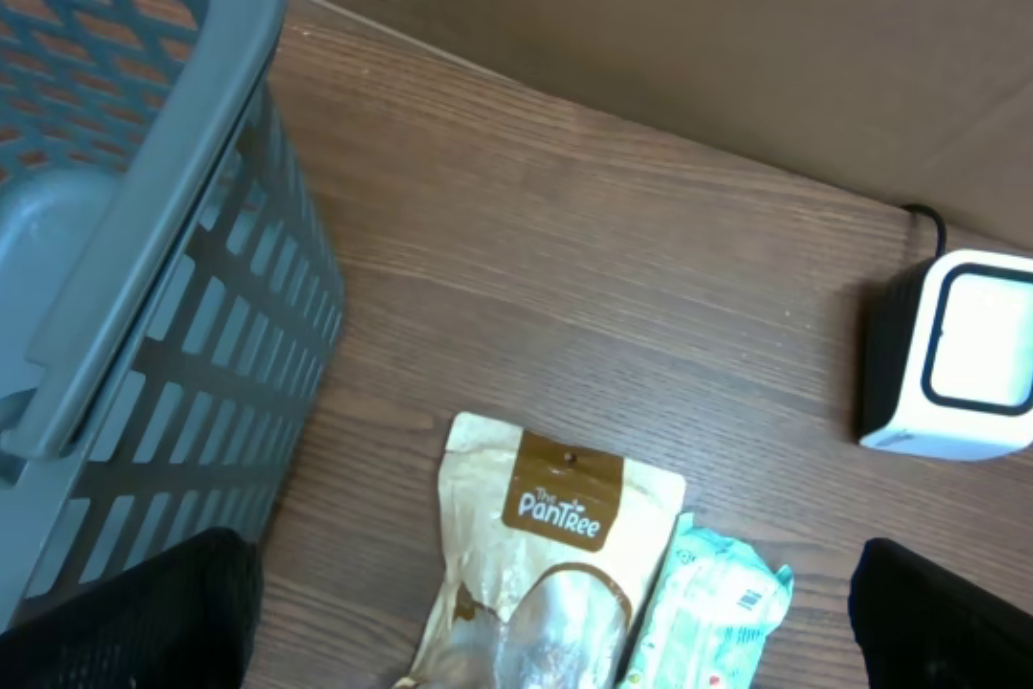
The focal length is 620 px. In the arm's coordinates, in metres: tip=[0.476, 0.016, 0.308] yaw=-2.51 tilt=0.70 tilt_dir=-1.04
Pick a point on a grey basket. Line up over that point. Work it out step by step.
Grey basket: pixel (142, 297)
Where the gripper would land: (507, 517)
Error right in the image ≈ -0.095 m
Error up in the image ≈ 0.057 m
Image right, in the arm's axes = (cos(yaw), sin(yaw)) = (cos(-2.51), sin(-2.51)) = (-0.807, -0.590)
Image up, in the arm's axes = (-sin(yaw), cos(yaw)) = (0.590, -0.807)
Move = error right × image right + error up × image up = -0.095 × (-0.807, -0.590) + 0.057 × (0.590, -0.807) = (0.110, 0.010) m
Target = tip + move = (0.476, 0.016) + (0.110, 0.010) = (0.586, 0.026) m
Length of the move = √(0.110² + 0.010²) = 0.110 m
Lined up already (within 0.02 m)? 0.110 ≥ 0.02, so no
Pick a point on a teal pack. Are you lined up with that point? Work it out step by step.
Teal pack: pixel (722, 600)
Where the gripper would land: (507, 517)
Error right in the image ≈ 0.131 m
Error up in the image ≈ -0.048 m
Image right, in the arm's axes = (cos(yaw), sin(yaw)) = (cos(-2.51), sin(-2.51)) = (-0.807, -0.590)
Image up, in the arm's axes = (-sin(yaw), cos(yaw)) = (0.590, -0.807)
Move = error right × image right + error up × image up = 0.131 × (-0.807, -0.590) + (-0.048) × (0.590, -0.807) = (-0.134, -0.039) m
Target = tip + move = (0.476, 0.016) + (-0.134, -0.039) = (0.342, -0.023) m
Length of the move = √((-0.134)² + (-0.039)²) = 0.140 m
Lined up (within 0.02 m)? 0.140 ≥ 0.02, so no
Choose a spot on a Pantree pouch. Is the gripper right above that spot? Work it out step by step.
Pantree pouch: pixel (559, 510)
Where the gripper would land: (507, 517)
Error right in the image ≈ 0.032 m
Error up in the image ≈ 0.004 m
Image right, in the arm's axes = (cos(yaw), sin(yaw)) = (cos(-2.51), sin(-2.51)) = (-0.807, -0.590)
Image up, in the arm's axes = (-sin(yaw), cos(yaw)) = (0.590, -0.807)
Move = error right × image right + error up × image up = 0.032 × (-0.807, -0.590) + 0.004 × (0.590, -0.807) = (-0.023, -0.022) m
Target = tip + move = (0.476, 0.016) + (-0.023, -0.022) = (0.453, -0.006) m
Length of the move = √((-0.023)² + (-0.022)²) = 0.032 m
Lined up (within 0.02 m)? 0.032 ≥ 0.02, so no
